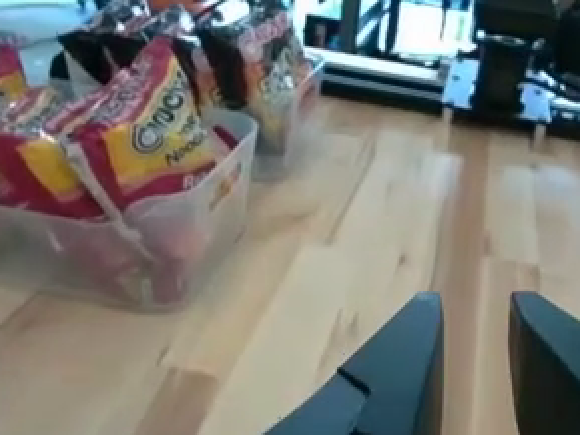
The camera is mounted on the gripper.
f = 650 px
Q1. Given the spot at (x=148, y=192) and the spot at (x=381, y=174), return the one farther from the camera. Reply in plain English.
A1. Between the spot at (x=148, y=192) and the spot at (x=381, y=174), the one lying at greater depth is the spot at (x=381, y=174).

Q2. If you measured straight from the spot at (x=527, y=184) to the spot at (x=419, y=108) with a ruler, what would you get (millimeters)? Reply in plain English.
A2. distance from the spot at (x=527, y=184) to the spot at (x=419, y=108) is roughly 201 mm

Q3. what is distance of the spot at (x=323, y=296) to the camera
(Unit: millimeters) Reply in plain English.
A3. The estimated depth of the spot at (x=323, y=296) from the camera is 426 mm.

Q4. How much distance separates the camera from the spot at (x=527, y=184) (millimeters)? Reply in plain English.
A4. The spot at (x=527, y=184) is at a depth of 596 mm.

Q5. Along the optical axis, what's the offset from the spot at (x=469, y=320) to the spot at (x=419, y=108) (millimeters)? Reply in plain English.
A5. Taking the spot at (x=469, y=320) as the reference, the spot at (x=419, y=108) is farther away by 347 mm.

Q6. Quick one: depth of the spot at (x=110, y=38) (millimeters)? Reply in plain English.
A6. By my estimate, the spot at (x=110, y=38) is 539 mm from the camera.

